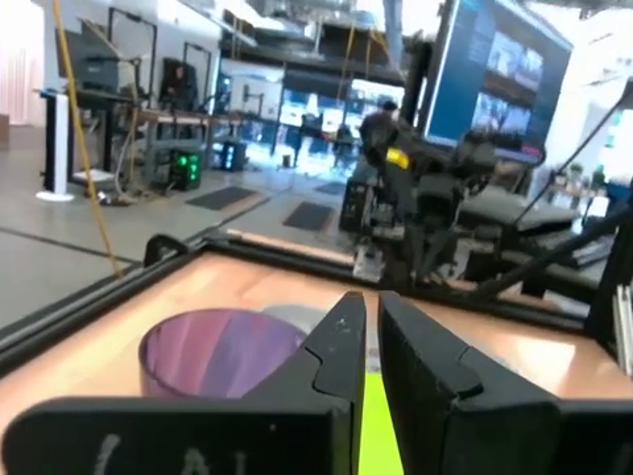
[request] At what distance from the camera does the spot at pixel column 214, row 27 appear (centimeters)? Tell me briefly.
[reply] Roughly 542.3 cm.
[request] Find the distance between the spot at pixel column 480, row 374 and the point near column 220, row 350. (Unit: centimeters) Tell me briefly.
[reply] About 21.2 cm.
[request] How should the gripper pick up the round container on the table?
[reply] Gently, by its rim.
[request] Estimate the camera's range to the point near column 220, row 350. (Unit: centimeters) Answer in a sentence.
[reply] The point near column 220, row 350 sits about 25.3 cm away.
[request] Of the spot at pixel column 574, row 119 and the spot at pixel column 578, row 363, is the latter farther from the camera?
[reply] No
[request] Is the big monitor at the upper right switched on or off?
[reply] The monitor is switched on.
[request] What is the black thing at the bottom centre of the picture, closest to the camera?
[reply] It is a black gripper with two fingers.
